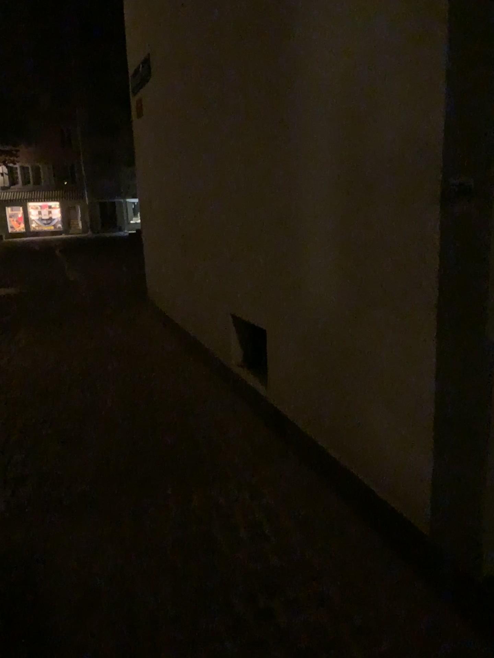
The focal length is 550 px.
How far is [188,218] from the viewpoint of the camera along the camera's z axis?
14.6ft

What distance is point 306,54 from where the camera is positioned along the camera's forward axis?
2.39m

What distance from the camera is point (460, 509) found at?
5.88ft

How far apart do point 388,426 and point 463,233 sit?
818mm

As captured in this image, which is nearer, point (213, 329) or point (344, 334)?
point (344, 334)

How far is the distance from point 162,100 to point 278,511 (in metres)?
3.82

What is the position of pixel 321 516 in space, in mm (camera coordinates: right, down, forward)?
(330, 849, 2389)

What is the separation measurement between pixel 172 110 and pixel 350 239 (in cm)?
292

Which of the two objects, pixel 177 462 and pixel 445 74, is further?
pixel 177 462

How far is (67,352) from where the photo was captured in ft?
16.3

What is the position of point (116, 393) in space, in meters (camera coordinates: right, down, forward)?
(-0.93, 0.51, 3.93)

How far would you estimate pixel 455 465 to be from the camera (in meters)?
1.79

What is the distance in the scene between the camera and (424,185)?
179 cm

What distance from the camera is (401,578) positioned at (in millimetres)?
2020

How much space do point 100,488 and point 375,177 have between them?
1.92 metres

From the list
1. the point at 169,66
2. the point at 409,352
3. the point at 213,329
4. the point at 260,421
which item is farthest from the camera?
the point at 169,66

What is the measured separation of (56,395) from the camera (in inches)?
155

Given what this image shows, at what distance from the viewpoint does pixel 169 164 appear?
4840 mm

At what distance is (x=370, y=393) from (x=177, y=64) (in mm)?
3257

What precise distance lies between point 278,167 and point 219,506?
168 centimetres

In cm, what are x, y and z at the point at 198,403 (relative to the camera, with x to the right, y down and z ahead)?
(-32, 55, 368)

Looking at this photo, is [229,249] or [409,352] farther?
[229,249]

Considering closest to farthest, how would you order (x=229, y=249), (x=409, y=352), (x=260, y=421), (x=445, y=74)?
(x=445, y=74), (x=409, y=352), (x=260, y=421), (x=229, y=249)
